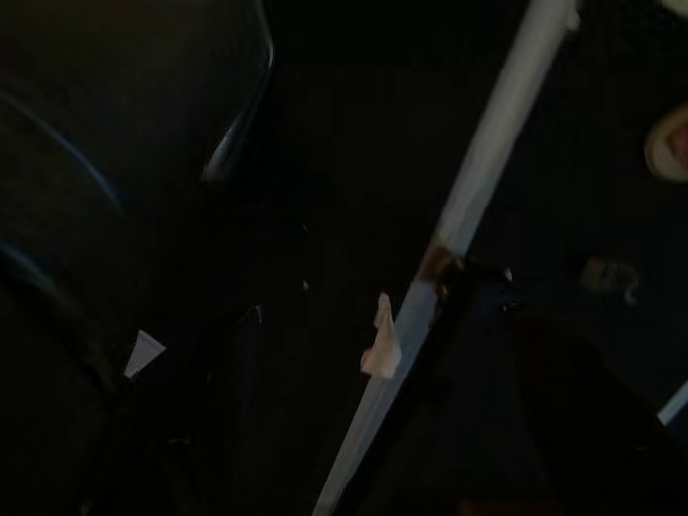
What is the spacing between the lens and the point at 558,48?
0.424 metres

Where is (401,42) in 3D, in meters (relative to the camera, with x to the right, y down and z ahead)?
(0.059, -0.219, 0.439)

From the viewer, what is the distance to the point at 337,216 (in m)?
0.496

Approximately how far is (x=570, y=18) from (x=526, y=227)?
20.9 centimetres

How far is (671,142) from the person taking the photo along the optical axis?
1.459 feet

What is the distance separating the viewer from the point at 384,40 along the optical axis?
0.438 metres

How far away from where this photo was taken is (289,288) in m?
0.527

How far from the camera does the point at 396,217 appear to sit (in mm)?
499

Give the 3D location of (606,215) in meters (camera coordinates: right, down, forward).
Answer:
(0.296, -0.050, 0.488)

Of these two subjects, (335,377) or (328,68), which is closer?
(328,68)

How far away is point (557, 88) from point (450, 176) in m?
0.134

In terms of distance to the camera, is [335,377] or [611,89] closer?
[611,89]

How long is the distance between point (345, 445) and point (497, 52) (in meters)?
0.554

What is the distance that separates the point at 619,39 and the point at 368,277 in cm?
35.2

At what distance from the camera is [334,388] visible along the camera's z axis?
0.599 metres

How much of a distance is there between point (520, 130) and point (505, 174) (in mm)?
47

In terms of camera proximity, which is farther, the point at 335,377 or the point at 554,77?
the point at 335,377

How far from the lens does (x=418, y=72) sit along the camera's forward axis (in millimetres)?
450

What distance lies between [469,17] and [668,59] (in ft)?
0.644

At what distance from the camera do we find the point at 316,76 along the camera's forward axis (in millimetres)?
451

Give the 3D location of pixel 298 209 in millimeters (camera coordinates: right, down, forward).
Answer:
(-51, -57, 498)
